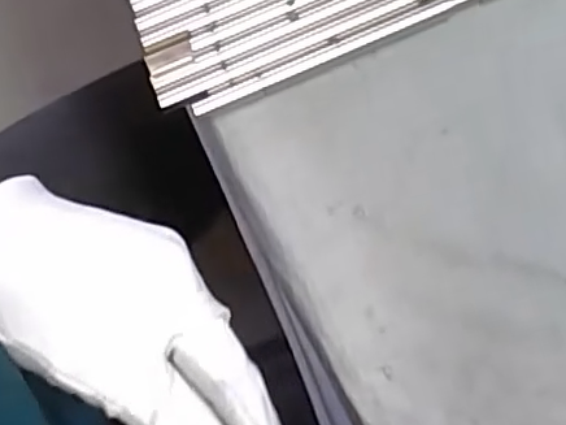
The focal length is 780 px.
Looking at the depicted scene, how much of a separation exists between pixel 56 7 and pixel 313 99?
957 millimetres

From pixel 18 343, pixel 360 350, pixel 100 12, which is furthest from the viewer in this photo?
pixel 100 12

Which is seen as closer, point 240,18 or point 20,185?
point 20,185

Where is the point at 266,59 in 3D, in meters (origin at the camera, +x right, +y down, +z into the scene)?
(-0.006, -0.059, 0.301)

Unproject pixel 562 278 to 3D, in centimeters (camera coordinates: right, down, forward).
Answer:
(10.3, 2.4, 29.3)

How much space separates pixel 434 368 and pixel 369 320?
29mm

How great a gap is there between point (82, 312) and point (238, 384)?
0.182ft

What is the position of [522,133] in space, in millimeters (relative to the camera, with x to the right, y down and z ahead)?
(93, -31, 304)

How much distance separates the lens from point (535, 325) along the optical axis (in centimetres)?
29.2

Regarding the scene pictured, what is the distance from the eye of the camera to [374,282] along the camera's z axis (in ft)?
0.96

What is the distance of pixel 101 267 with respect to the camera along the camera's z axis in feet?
0.84

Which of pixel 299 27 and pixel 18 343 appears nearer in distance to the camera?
pixel 18 343

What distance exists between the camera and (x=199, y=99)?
0.30m

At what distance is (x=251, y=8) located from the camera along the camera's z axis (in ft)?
1.00

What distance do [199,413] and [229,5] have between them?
6.04 inches

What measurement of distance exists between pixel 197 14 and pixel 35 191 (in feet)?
0.31

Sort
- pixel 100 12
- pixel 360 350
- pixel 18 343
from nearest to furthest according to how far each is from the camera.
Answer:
pixel 18 343 < pixel 360 350 < pixel 100 12

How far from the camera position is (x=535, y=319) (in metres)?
0.29

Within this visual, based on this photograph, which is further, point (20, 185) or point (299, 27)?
point (299, 27)

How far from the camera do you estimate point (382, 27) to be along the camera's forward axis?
306 mm

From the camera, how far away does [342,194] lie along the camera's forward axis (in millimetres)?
298

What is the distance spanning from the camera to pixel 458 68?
307 mm

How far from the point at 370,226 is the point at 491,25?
9.4cm
